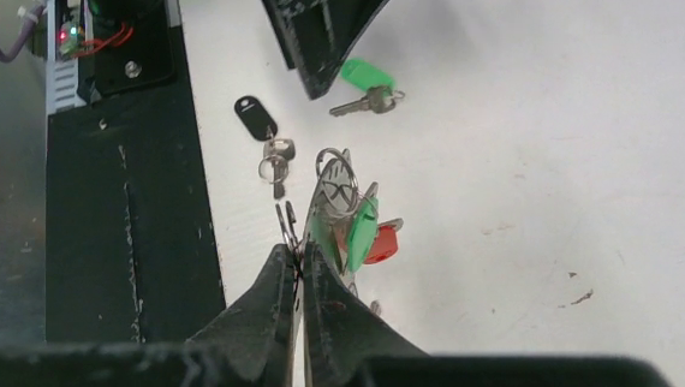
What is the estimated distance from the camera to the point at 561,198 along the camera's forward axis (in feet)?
1.261

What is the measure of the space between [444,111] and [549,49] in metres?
0.109

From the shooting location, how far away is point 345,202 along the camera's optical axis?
0.594 ft

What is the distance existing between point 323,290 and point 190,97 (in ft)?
1.213

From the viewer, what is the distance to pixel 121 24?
45.7cm

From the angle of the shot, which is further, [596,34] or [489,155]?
[596,34]

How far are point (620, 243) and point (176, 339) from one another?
31.2 centimetres

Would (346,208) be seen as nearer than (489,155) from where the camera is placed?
Yes

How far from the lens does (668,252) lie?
0.365 metres

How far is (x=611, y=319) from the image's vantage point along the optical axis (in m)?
0.347

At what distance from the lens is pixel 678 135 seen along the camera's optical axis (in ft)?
1.326

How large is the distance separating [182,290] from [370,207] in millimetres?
215

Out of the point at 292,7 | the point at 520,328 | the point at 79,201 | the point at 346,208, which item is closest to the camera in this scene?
the point at 346,208

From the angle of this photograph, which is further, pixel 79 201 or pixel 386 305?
pixel 79 201

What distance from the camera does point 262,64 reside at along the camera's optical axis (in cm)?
44.5

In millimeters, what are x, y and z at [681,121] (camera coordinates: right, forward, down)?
(256, 409, -54)

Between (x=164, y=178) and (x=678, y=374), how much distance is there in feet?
1.230

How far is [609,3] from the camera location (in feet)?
1.517

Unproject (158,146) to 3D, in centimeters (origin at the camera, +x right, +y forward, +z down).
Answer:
(-15.2, 41.5, -3.9)

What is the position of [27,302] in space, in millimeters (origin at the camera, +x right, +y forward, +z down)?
(-230, 360, 79)

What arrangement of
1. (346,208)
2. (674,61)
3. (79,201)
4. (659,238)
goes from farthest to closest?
(674,61) > (79,201) > (659,238) > (346,208)

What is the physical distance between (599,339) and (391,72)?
24.9cm

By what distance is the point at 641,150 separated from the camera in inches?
15.72
